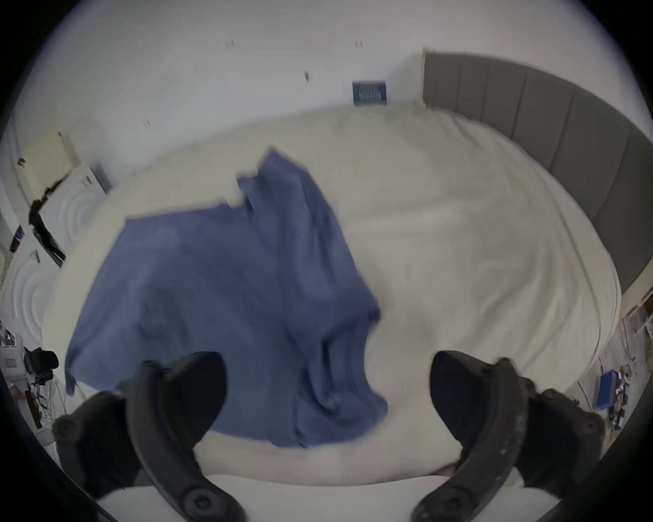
Give me the depth of the spot at (x=232, y=220).
(a) 293 mm (b) 507 mm (c) 1519 mm (d) 877 mm
(a)
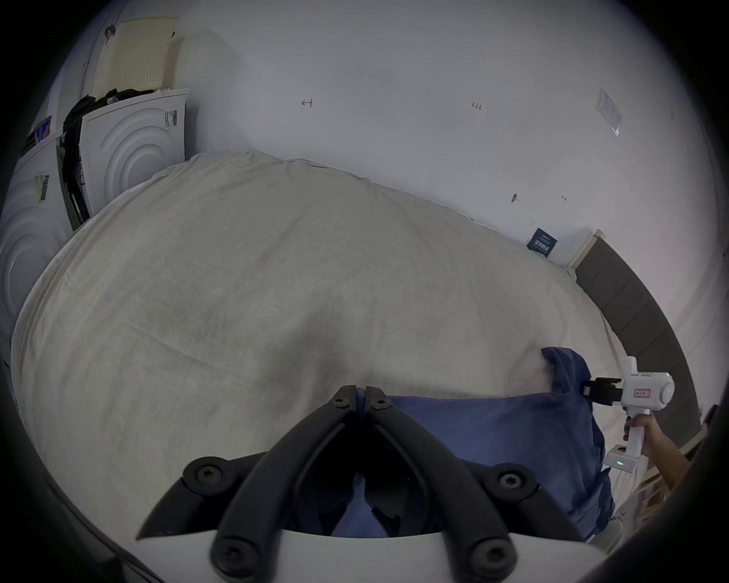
Give me the depth of the spot at (x=243, y=149).
(a) 669 mm (b) 1150 mm (c) 1975 mm
(a)
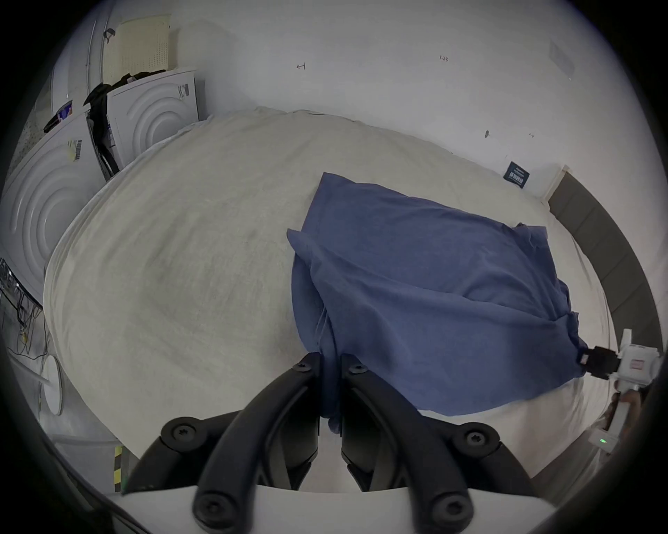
Give me the depth of the spot at (x=192, y=143).
(a) 489 mm (b) 270 mm
(a)
